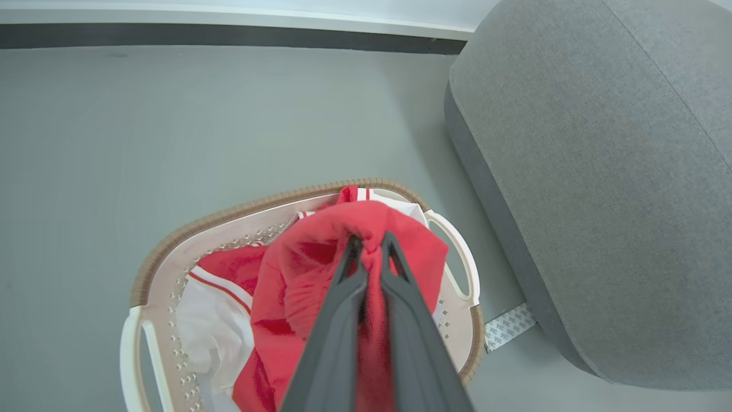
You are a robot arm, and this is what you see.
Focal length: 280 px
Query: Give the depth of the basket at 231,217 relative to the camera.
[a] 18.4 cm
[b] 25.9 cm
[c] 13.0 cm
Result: b
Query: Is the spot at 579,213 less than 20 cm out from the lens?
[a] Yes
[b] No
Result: b
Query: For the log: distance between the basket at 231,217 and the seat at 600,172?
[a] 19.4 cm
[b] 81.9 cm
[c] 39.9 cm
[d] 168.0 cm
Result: c
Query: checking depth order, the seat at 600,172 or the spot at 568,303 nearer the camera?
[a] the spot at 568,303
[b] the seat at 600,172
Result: b
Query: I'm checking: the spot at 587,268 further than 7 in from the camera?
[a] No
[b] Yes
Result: b
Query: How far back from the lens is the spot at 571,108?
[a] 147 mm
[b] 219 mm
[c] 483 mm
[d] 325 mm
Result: d
